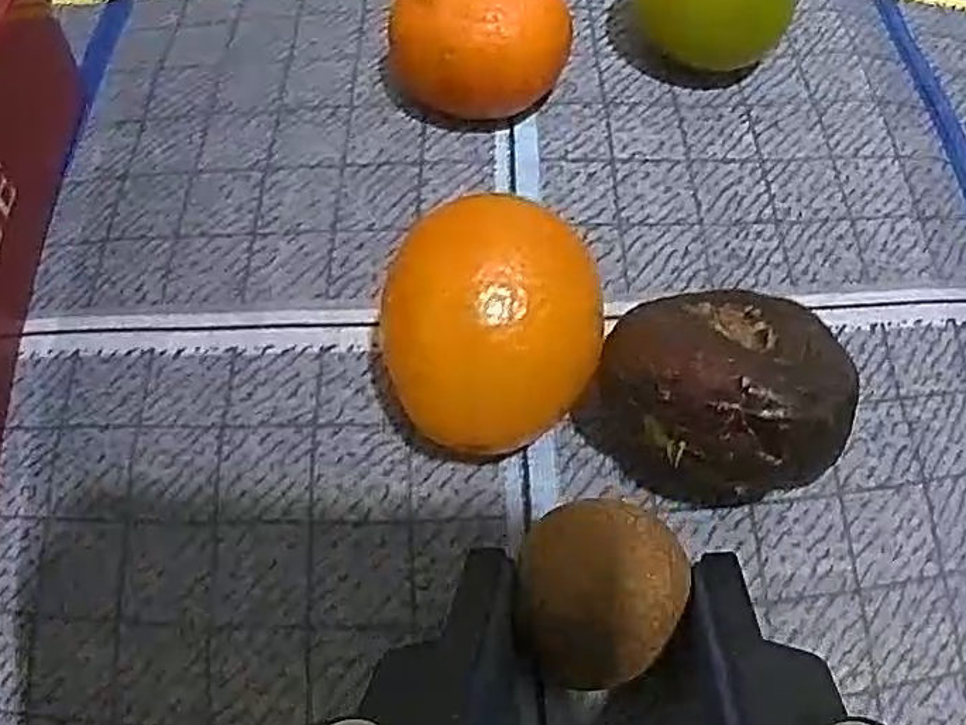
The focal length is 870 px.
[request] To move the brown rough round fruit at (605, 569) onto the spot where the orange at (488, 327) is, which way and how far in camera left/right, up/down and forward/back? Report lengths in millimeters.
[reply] 16 mm to the left, then 31 mm up, then 8 mm forward
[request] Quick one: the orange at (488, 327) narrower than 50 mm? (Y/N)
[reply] Y
